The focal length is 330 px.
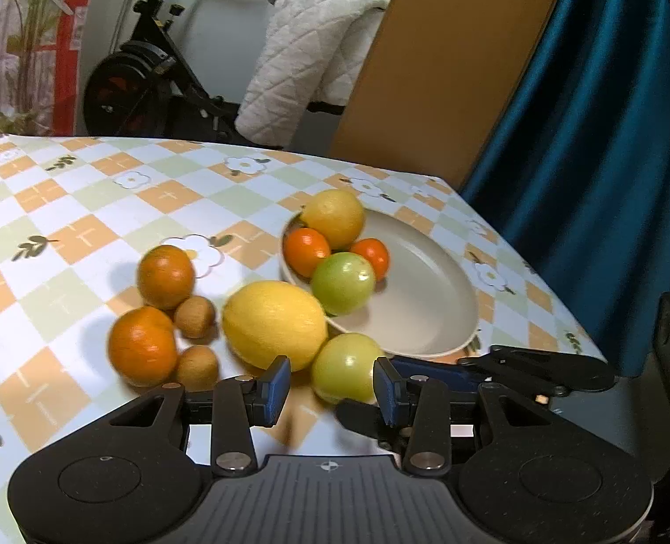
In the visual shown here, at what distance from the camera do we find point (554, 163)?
0.514m

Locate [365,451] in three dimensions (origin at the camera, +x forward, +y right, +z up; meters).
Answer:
(0.180, 0.019, -0.110)

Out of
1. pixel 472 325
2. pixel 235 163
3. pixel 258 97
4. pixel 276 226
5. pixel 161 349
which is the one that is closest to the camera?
pixel 161 349

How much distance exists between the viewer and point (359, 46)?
69.8 centimetres

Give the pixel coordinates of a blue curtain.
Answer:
[603,142]

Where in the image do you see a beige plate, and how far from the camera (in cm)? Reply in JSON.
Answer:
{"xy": [429, 293], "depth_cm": 31.7}

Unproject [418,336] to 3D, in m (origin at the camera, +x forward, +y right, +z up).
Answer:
(0.269, 0.070, -0.054)

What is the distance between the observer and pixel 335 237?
0.942ft

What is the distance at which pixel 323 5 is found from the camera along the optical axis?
0.611 m

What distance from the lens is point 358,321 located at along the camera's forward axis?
260 millimetres

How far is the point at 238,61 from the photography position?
3.546 feet

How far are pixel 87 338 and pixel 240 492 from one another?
18.5 centimetres

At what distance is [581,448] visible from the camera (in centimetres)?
4.9

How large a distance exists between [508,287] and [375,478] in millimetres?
415

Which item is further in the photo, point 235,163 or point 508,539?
point 235,163

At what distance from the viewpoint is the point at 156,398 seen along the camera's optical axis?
3.28 inches

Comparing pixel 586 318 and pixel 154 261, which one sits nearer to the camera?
pixel 154 261

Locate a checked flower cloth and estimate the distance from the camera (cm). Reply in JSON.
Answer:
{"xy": [95, 209], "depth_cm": 25.4}

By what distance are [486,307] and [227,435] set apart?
340mm

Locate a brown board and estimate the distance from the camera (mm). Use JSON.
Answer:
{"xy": [438, 77], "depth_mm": 565}

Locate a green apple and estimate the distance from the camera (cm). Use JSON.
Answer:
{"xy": [346, 367], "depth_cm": 17.9}

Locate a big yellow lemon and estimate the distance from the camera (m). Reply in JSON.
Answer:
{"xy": [274, 323], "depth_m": 0.178}

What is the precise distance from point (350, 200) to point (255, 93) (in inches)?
24.70
